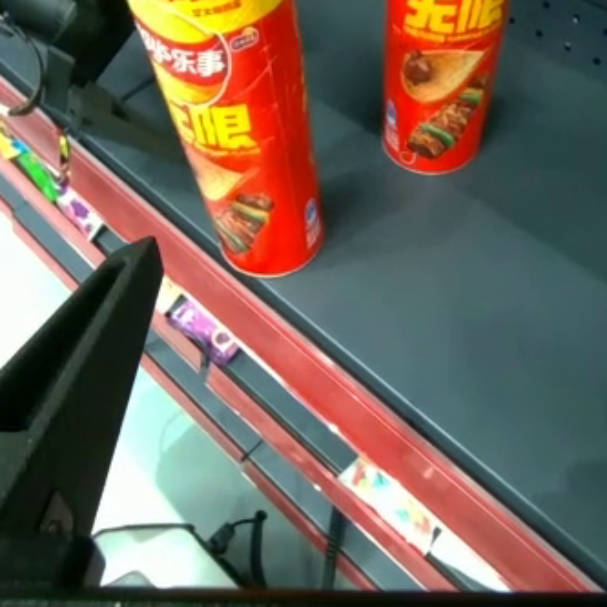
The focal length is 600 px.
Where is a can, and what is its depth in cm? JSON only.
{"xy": [212, 6], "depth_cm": 19.6}
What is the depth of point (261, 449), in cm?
113.1
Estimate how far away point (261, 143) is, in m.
0.256
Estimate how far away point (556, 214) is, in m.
0.380
